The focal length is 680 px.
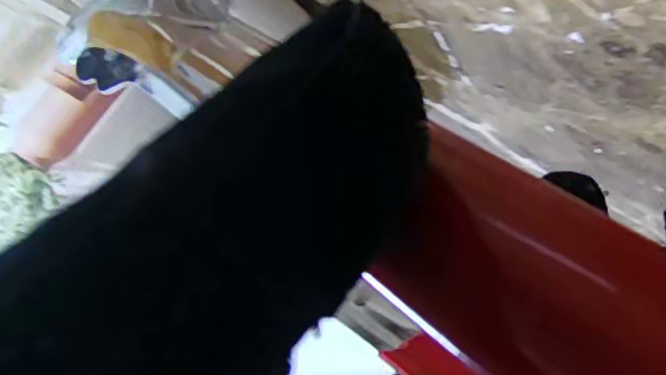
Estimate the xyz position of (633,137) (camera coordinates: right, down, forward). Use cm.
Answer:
(11.9, -2.1, 25.3)

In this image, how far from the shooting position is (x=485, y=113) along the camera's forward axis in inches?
12.90

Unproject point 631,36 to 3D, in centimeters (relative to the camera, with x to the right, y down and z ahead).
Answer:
(9.3, -4.8, 20.1)

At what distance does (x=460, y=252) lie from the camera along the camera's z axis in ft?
0.297

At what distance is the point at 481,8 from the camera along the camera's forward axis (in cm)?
24.6

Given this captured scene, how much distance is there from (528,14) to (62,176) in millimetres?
760

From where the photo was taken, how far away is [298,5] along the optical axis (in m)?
0.343

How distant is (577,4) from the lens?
0.678ft

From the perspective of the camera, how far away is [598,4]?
7.86 inches

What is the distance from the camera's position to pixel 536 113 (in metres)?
0.291

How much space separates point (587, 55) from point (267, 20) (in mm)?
157

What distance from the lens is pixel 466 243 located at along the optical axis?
9.0 cm

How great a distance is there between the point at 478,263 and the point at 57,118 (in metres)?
0.908

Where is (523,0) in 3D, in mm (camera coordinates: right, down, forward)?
(64, -63, 224)

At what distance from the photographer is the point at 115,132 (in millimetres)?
896
